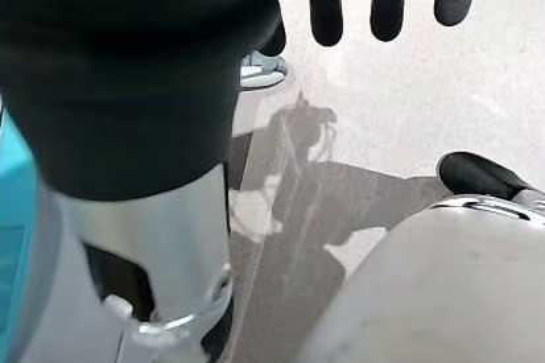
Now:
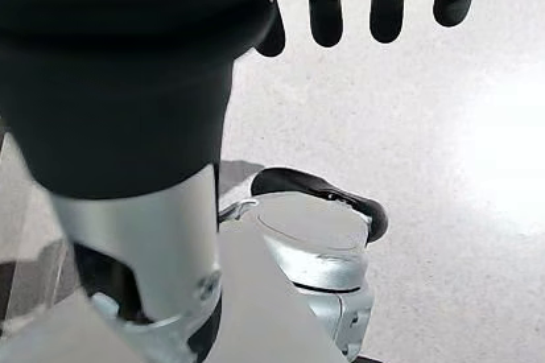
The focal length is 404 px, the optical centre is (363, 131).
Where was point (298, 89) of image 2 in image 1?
[495, 76]
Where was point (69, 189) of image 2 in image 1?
on the gripper
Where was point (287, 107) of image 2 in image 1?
[481, 94]
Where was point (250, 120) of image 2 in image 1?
[441, 102]
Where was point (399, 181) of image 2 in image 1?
out of view
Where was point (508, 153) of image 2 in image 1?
out of view
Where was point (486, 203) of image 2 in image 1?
out of view
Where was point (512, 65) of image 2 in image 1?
out of view
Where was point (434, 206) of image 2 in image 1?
out of view
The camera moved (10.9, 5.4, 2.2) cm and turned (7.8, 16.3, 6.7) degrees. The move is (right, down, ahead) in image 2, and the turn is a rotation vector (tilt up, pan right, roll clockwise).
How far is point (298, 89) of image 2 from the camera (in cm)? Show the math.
Same point in image 1: (495, 76)
Lens distortion: small
Without the rotation = (495, 76) rotated by (-7.8, -16.3, -6.7) degrees = (371, 125)
Disparity in x = 371 − 298 = 73 px
Pixels from centre = 371 − 363 = 8 px
Depth = (focal length × move right − pixels from centre × move ahead) / disparity = (404 × 10.9 − 8 × 2.2) / 73 = (4403.6 − 17.6) / 73 = 4386 / 73 = 60.1 cm
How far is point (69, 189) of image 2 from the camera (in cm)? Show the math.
Same point in image 1: it moves with the camera, so can't triangulate
Depth by eye ≈ 5.3 cm
